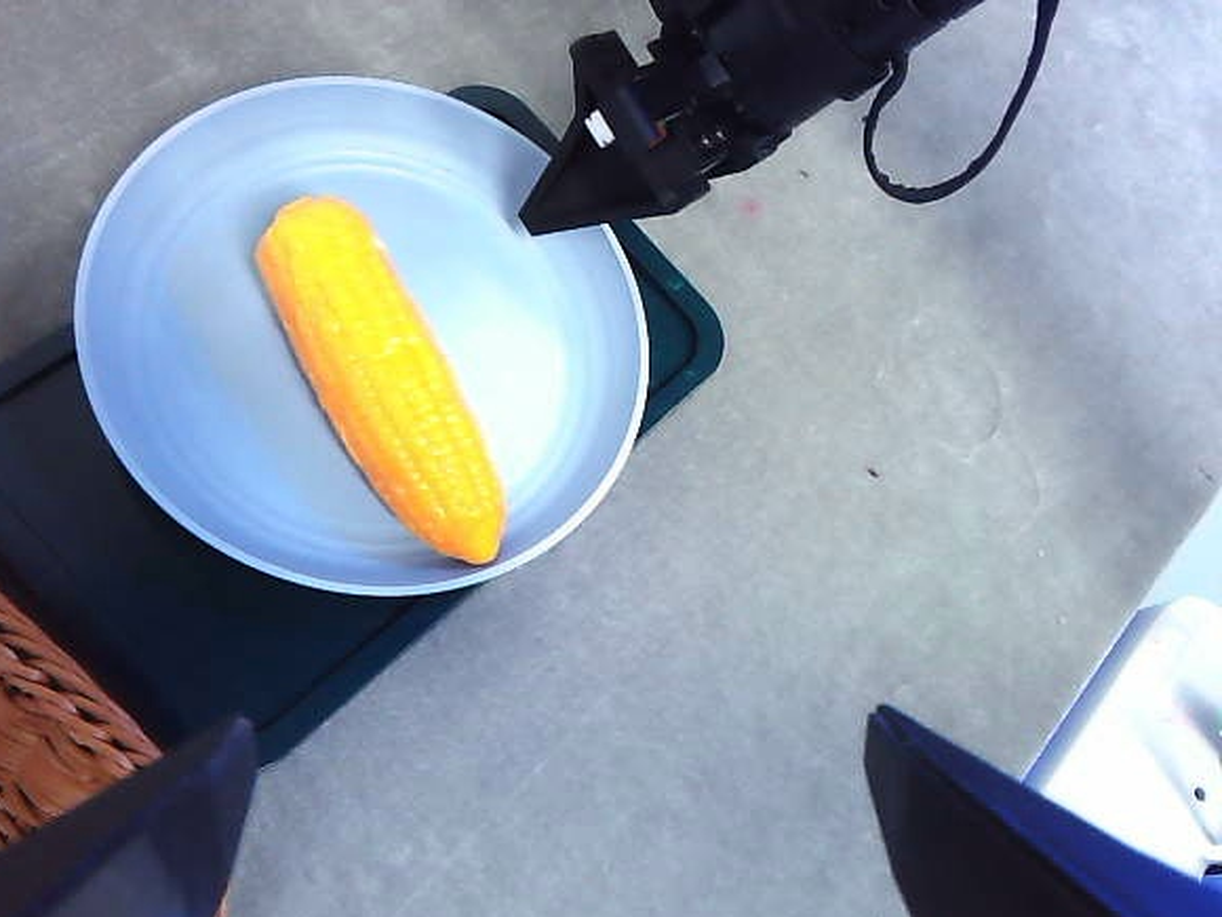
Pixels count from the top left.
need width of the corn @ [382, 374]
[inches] ~1.8 inches
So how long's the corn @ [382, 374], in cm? ~14.5 centimeters
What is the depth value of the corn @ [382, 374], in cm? ~32.5 centimeters
